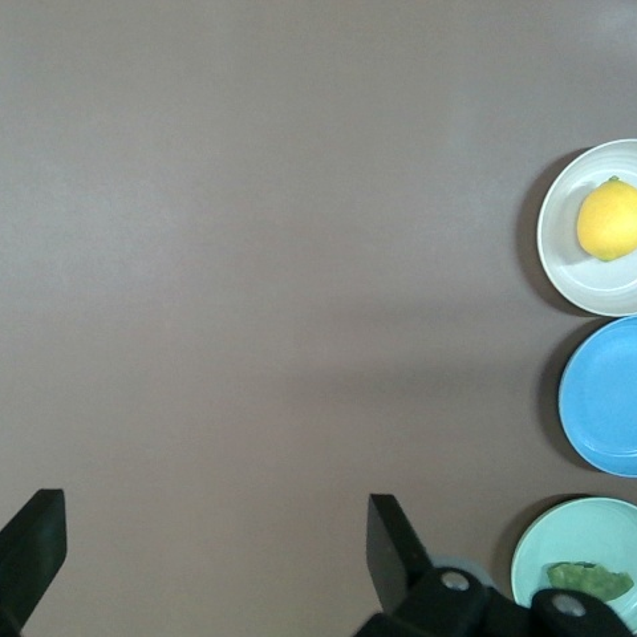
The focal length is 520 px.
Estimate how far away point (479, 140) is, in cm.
58.6
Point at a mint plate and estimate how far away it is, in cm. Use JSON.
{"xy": [544, 551], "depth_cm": 63.4}
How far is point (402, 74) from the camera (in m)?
0.576
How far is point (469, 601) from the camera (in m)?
0.098
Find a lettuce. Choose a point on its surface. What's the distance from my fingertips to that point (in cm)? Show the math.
Where the fingertips would meet: at (217, 518), depth ≈ 16.4 cm
Lettuce: at (589, 579), depth ≈ 62.9 cm
Ahead = object depth − fingertip depth = 62.9 − 16.4 = 46.5 cm
Right of the fingertips ≈ 43.0 cm
Down from the fingertips ≈ 25.3 cm
Straight-line distance = √(ahead² + right² + down²) = √(46.5² + 43.0² + 25.3²) = 68.2 cm
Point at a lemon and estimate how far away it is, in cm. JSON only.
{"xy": [615, 219], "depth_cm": 53.6}
